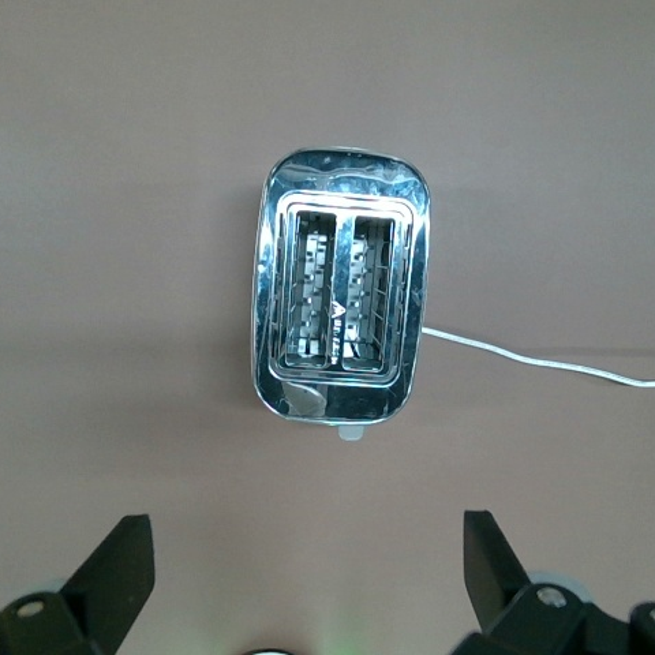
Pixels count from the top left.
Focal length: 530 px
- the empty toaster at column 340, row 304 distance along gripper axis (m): 0.318
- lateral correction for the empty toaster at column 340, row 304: right
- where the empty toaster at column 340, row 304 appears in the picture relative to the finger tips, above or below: above
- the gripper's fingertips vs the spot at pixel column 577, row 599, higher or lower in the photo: higher
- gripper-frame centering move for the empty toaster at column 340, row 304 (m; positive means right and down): 0.012, -0.045
